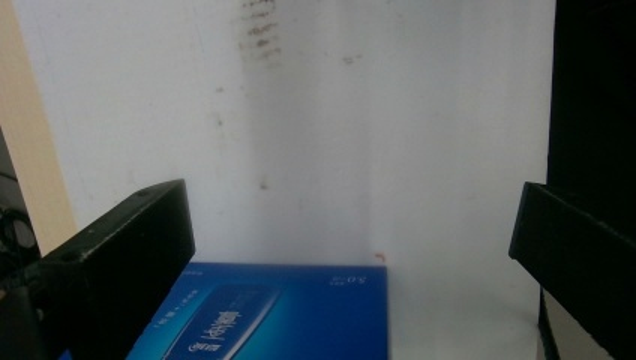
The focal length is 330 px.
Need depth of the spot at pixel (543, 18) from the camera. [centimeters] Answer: It's 25.4 centimeters away.
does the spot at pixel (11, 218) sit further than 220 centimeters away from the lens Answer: No.
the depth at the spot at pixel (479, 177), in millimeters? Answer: That's 289 millimeters.
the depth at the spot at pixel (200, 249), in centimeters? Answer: The depth is 36.2 centimeters.
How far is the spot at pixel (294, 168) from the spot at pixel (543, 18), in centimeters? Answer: roughly 24.0 centimeters
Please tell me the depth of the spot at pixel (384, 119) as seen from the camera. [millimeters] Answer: The depth is 293 millimeters.
